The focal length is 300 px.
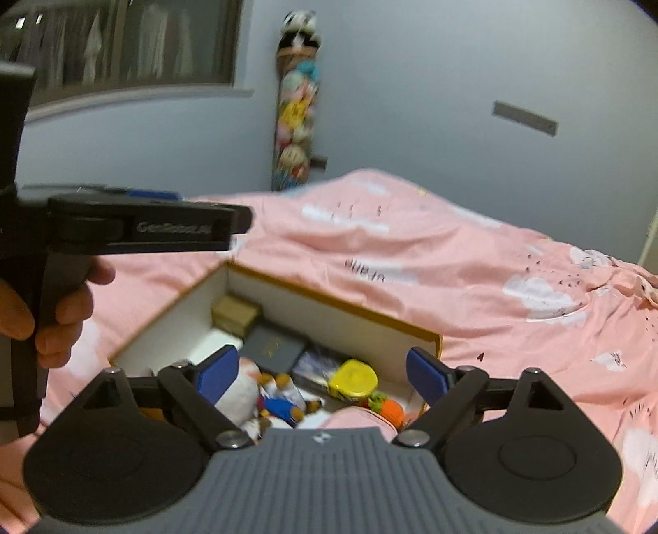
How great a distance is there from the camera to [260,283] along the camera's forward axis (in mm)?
389

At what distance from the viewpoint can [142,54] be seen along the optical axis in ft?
3.30

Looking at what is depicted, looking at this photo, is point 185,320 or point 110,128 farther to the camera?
point 110,128

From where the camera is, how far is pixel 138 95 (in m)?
1.03

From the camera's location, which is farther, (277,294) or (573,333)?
(573,333)

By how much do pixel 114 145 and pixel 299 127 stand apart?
1.21 m

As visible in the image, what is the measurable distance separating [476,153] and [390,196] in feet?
3.34

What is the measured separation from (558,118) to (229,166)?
2.03m

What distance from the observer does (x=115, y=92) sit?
933mm

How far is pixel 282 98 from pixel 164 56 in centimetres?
87.7

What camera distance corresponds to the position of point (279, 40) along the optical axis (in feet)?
5.32

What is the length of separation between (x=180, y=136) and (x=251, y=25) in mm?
871

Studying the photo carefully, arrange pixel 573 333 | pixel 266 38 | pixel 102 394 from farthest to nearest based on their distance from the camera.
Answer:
pixel 266 38 → pixel 573 333 → pixel 102 394

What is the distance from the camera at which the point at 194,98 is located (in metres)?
1.32

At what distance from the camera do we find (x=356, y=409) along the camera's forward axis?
0.996ft

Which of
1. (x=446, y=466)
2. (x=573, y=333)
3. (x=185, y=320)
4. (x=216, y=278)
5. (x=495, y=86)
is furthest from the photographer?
(x=495, y=86)

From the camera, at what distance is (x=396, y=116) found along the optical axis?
1.71 meters

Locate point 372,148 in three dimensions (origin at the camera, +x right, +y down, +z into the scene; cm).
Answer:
(31.9, -84.6, 188.9)

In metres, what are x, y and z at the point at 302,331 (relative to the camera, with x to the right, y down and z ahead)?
(-0.029, 0.073, 0.405)

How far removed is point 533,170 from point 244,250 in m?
1.73

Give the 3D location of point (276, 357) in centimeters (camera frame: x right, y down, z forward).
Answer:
(-6.0, 10.2, 37.2)

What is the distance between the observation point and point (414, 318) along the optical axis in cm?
45.5

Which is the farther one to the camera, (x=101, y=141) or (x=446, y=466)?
(x=101, y=141)
